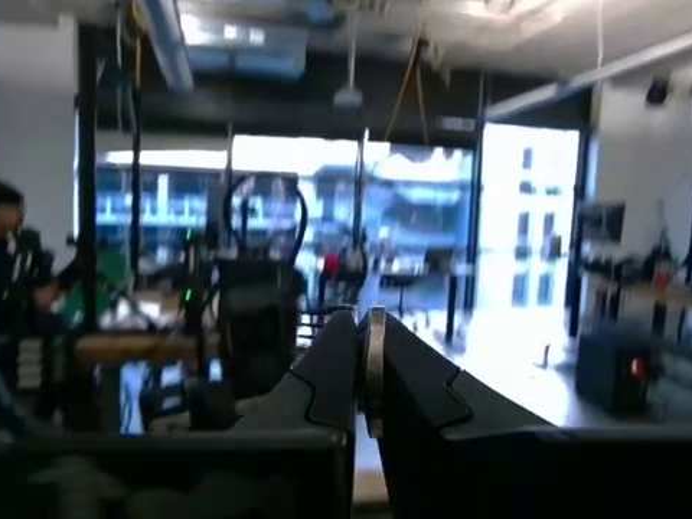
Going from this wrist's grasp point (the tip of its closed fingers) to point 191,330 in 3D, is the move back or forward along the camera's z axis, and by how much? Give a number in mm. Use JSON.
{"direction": "forward", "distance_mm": 1498}

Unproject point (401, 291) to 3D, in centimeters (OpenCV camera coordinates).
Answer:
(50.6, 29.8, 437.7)

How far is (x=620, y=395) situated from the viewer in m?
3.131

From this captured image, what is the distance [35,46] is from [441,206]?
137.92 inches

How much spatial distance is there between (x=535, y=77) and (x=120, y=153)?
3.745 meters

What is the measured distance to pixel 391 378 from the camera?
82mm

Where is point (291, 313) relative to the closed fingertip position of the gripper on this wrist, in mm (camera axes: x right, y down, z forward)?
(-50, 26, 272)

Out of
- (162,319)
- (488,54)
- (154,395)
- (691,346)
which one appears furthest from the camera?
(488,54)

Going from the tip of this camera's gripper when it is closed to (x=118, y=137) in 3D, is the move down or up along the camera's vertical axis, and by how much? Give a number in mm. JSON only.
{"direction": "up", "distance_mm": 858}

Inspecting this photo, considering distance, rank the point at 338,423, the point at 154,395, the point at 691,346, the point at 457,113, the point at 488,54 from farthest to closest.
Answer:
the point at 457,113 > the point at 488,54 > the point at 691,346 > the point at 154,395 > the point at 338,423

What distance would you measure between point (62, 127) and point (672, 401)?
4707 mm

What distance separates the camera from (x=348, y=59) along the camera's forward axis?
407.2 cm

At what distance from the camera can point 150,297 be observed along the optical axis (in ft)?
6.994

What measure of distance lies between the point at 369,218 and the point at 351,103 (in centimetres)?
101.8

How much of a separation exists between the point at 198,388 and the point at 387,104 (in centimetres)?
415.3

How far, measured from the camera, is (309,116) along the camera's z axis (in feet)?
13.243

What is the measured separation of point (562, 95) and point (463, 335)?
238.2cm

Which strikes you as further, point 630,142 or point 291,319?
point 630,142

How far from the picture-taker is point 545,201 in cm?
453.0

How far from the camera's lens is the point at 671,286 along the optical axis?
3233mm

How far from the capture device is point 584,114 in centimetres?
456.6

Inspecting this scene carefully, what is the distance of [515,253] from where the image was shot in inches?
179.06

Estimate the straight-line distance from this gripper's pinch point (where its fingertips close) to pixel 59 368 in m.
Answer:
1.753

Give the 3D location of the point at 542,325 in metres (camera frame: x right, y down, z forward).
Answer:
(1.883, 0.629, 4.588)

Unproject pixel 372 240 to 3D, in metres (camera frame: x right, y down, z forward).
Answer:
(0.234, -0.177, 4.263)

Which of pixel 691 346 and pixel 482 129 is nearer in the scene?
pixel 691 346

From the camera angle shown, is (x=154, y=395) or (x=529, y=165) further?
(x=529, y=165)
